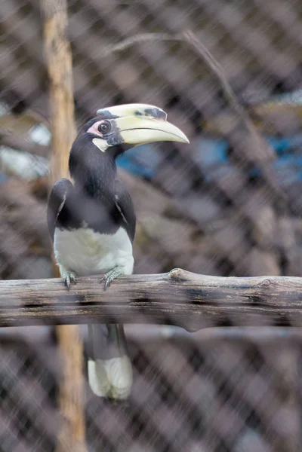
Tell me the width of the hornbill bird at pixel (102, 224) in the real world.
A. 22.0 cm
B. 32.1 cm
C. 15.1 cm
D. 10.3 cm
C

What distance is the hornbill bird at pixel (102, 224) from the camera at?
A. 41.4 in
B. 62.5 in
B

